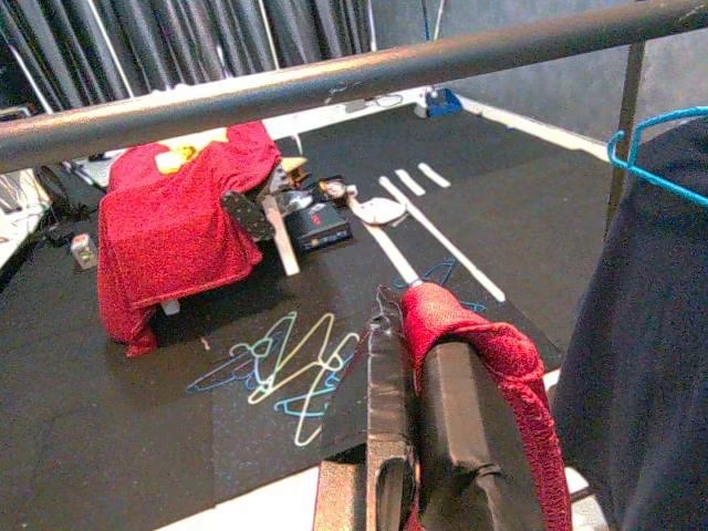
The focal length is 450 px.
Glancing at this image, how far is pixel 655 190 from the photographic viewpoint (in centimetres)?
41.1

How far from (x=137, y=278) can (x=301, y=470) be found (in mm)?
690

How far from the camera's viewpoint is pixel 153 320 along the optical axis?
1.54 metres

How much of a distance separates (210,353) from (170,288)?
229mm

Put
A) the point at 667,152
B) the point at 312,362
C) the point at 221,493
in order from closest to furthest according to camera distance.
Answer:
the point at 667,152, the point at 221,493, the point at 312,362

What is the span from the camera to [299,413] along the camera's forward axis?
3.677 ft

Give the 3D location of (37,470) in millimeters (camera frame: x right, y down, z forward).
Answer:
(-789, 499, 1122)

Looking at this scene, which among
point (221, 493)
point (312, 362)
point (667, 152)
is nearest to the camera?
point (667, 152)

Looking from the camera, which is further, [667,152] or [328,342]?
[328,342]

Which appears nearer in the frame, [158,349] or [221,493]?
[221,493]

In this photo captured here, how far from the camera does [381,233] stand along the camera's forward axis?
174.4cm

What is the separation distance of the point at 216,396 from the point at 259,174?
637 mm

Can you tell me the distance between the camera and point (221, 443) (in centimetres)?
109.2

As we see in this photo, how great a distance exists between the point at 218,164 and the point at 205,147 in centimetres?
9.6

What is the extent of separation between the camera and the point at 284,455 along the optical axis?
1036 mm

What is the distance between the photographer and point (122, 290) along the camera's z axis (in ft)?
4.33

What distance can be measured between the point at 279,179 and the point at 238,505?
0.86 meters

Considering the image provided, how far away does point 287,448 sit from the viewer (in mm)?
1048

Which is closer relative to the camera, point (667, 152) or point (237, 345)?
point (667, 152)

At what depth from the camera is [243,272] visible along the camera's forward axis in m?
1.32

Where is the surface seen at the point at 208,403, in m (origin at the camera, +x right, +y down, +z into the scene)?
(-0.397, 0.360, 1.201)

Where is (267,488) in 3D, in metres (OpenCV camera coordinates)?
(-0.199, 0.480, 0.986)

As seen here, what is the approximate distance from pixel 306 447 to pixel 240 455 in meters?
0.16
